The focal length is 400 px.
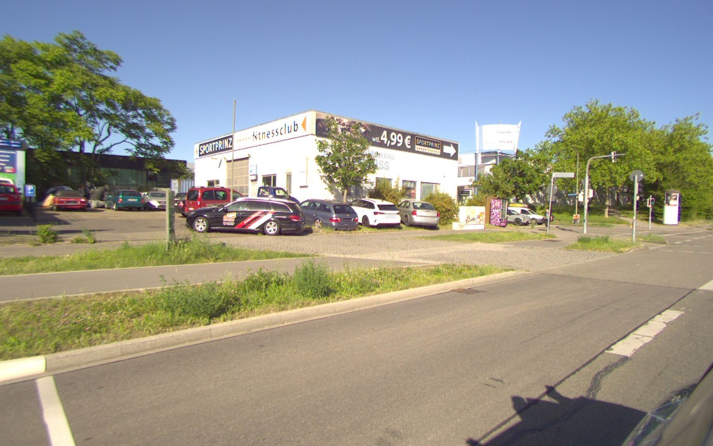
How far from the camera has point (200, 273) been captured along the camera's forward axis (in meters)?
7.81

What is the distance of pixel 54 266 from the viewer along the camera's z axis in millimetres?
7699

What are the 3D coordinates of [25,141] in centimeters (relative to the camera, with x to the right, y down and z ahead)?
(-2487, -585, 2882)

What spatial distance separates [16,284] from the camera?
619cm

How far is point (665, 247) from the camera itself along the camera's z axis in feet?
61.5

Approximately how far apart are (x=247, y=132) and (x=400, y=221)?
13.1m

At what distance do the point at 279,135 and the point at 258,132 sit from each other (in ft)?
9.17

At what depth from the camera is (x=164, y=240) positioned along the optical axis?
9.80 meters

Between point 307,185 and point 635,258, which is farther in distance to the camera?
point 307,185

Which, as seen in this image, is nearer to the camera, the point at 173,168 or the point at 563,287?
the point at 563,287

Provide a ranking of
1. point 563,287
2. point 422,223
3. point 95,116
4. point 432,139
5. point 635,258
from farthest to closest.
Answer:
point 95,116 > point 432,139 > point 422,223 > point 635,258 > point 563,287

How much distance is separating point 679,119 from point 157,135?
6806 centimetres

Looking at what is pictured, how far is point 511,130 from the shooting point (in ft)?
213

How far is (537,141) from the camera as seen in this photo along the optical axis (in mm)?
63427

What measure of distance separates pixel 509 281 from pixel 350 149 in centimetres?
1397

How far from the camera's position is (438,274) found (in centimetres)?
954

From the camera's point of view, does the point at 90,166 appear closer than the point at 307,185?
No

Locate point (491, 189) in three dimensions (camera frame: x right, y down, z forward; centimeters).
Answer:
(1087, -261, 3265)

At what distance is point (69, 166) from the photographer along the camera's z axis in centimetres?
3932

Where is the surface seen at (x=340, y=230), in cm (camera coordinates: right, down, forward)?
(-73, 32, 1800)

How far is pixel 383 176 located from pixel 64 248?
57.6ft

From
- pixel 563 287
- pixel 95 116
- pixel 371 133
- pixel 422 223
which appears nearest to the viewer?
pixel 563 287

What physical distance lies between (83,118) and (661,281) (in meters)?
38.7
